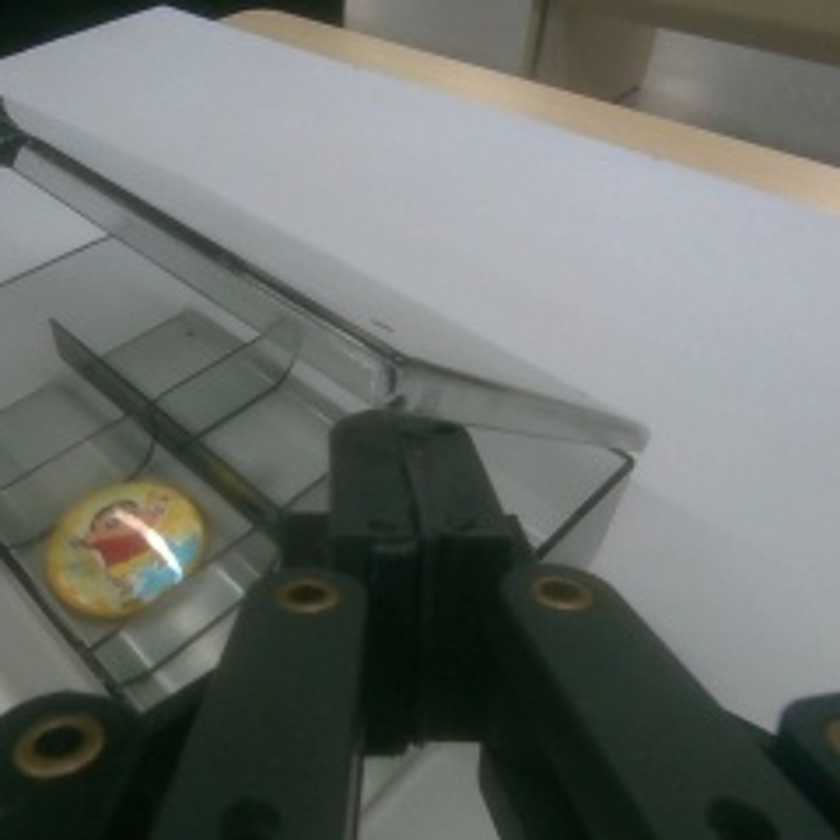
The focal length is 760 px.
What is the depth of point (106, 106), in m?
0.450
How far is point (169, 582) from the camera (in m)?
0.208
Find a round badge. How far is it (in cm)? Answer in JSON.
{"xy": [127, 540], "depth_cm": 21.4}
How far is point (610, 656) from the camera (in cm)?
6.1
